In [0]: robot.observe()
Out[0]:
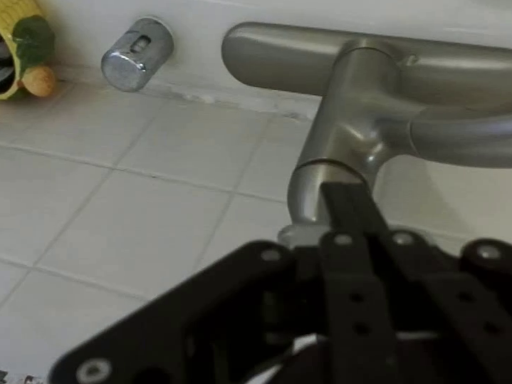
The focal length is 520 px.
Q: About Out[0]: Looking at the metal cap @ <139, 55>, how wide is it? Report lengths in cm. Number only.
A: 4.2
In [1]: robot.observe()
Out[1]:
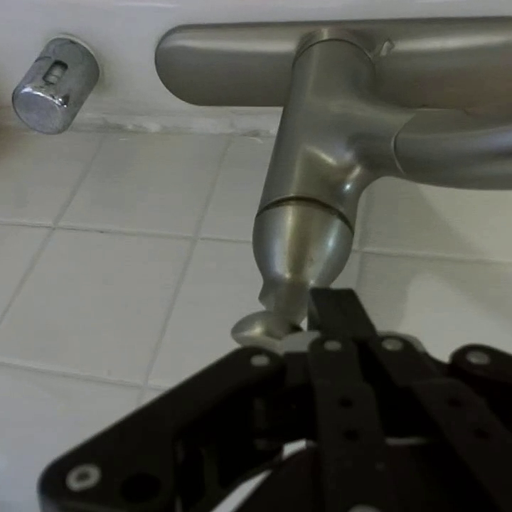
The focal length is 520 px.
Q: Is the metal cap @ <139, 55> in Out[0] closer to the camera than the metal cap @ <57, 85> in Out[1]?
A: No
